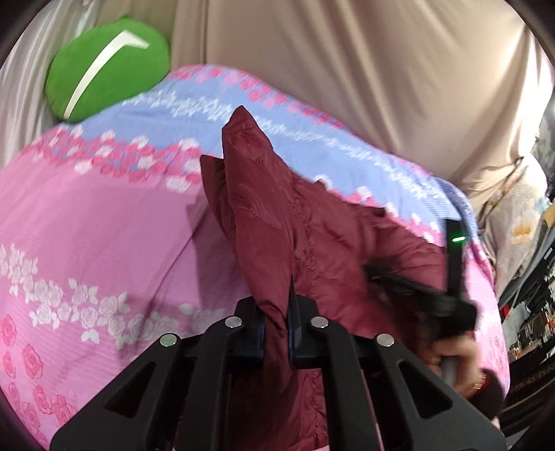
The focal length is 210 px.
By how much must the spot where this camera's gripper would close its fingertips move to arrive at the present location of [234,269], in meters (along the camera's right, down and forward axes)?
(-0.049, 0.014, 0.110)

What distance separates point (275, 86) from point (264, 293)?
0.59 meters

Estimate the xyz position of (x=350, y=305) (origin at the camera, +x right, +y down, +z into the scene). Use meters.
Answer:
(0.081, 0.086, 0.215)

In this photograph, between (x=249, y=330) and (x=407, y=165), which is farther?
(x=407, y=165)

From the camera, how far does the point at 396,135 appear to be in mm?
573

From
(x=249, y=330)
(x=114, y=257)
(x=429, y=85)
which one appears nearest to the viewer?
(x=249, y=330)

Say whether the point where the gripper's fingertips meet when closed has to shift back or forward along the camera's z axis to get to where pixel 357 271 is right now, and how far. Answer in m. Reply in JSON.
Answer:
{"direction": "forward", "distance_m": 0.114}

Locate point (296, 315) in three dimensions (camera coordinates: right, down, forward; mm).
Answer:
(8, 38, 85)

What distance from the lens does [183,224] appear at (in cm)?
25.9

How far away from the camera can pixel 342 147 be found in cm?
52.1

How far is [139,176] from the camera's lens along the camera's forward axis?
0.932 feet

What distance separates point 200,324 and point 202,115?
43.5 cm

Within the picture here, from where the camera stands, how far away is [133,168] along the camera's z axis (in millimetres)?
291

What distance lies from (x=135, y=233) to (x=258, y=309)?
21.4 cm

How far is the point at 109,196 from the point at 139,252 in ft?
0.39

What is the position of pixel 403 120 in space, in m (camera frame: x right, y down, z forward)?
(0.394, -0.329, 0.520)

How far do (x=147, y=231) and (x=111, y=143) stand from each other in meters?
0.26

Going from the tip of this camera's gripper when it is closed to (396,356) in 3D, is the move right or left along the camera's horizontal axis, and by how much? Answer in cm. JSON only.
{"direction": "right", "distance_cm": 4.1}

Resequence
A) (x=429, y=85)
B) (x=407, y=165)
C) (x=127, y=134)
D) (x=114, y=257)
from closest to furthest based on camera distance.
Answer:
(x=114, y=257)
(x=127, y=134)
(x=429, y=85)
(x=407, y=165)

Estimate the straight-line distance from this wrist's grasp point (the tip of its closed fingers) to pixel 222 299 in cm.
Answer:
11.0

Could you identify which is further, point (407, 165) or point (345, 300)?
point (407, 165)

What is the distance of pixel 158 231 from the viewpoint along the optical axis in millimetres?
238

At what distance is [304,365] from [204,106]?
52.1 centimetres

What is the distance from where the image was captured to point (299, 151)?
0.46 metres

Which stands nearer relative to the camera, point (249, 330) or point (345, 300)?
point (249, 330)

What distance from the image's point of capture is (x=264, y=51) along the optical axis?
0.41 m

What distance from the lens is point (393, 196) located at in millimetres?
502
